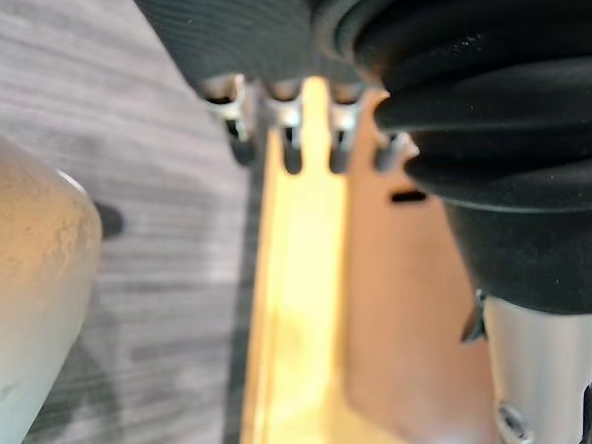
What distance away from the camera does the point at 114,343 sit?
52.3 cm

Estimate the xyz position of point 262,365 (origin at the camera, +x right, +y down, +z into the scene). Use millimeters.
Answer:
(-52, 227, 473)

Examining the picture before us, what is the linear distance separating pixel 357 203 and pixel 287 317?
0.242m

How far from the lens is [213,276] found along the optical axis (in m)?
0.631

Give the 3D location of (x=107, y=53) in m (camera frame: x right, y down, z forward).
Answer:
(-0.319, -0.286, 0.529)

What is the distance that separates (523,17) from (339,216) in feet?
1.677

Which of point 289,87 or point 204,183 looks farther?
point 204,183

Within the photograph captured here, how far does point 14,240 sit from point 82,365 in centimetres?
52.0

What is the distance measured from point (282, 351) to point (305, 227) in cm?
20.4

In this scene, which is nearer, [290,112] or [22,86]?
[290,112]

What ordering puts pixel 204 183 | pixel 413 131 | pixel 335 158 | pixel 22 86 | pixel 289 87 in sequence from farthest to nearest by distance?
pixel 204 183
pixel 22 86
pixel 335 158
pixel 289 87
pixel 413 131

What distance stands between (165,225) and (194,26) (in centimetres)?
54.8

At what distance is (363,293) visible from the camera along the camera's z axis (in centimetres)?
53.5

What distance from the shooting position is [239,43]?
3.28 inches

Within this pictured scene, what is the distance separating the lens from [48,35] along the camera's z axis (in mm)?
483

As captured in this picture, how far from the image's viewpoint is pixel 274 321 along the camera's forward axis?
478mm

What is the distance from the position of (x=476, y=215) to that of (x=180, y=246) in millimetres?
593

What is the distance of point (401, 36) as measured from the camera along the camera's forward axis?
0.189ft

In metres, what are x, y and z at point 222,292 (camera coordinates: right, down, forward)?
(-0.157, 0.151, 0.643)

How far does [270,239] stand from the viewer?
49.3 centimetres

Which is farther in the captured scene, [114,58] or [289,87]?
[114,58]

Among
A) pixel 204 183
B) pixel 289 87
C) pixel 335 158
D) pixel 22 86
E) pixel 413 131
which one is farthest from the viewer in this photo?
pixel 204 183

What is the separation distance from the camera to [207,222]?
0.624 m
